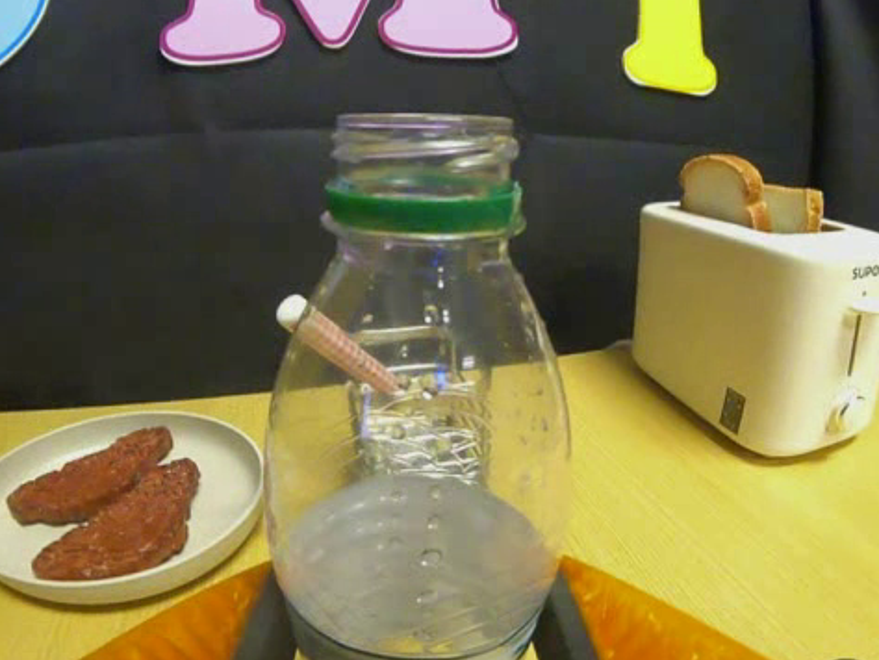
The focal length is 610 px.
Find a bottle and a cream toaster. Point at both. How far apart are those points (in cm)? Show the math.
Bottle: at (420, 460), depth ≈ 9.2 cm
Cream toaster: at (766, 303), depth ≈ 32.7 cm
Difference across the image ≈ 21.0 cm
Depth difference = 32.7 − 9.2 = 23.5 cm
Straight-line distance = √(difference across the image² + depth difference²) = √(21.0² + 23.5²) = 31.5 cm
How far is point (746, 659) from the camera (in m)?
0.082
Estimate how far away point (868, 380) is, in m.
0.329
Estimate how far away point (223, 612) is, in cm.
11.2
